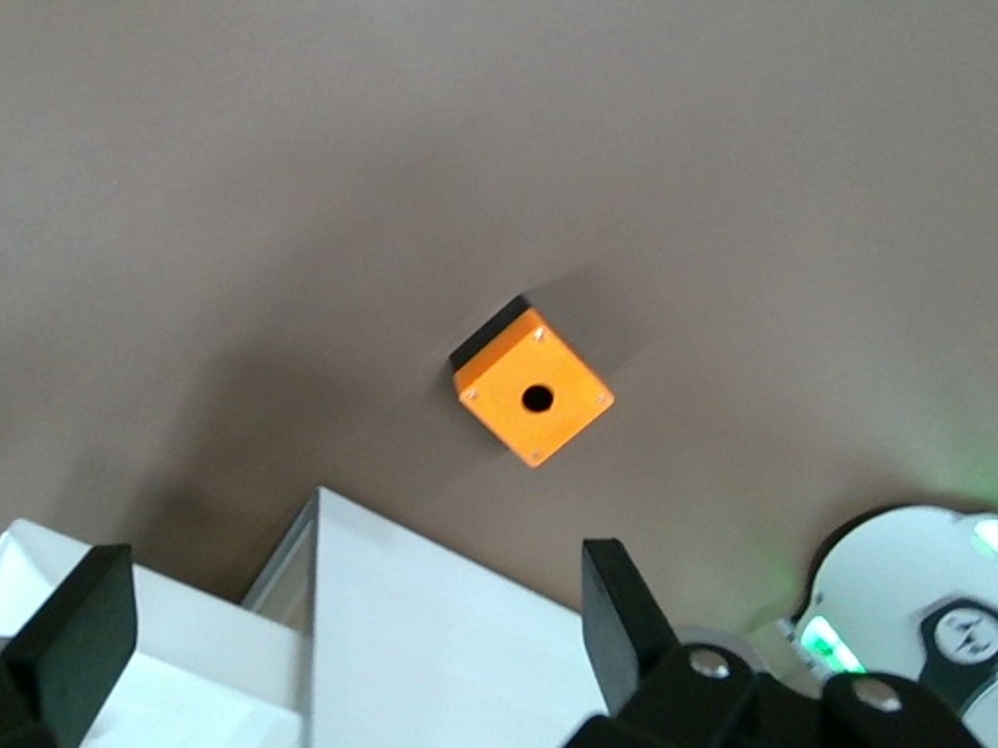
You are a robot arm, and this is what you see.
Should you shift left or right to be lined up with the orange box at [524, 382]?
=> Right.
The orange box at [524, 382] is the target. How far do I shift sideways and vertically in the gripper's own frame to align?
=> Right by 8.9 cm, then down by 4.6 cm.
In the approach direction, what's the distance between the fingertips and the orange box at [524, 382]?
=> 32.6 cm.
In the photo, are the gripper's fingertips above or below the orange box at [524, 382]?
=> Below.
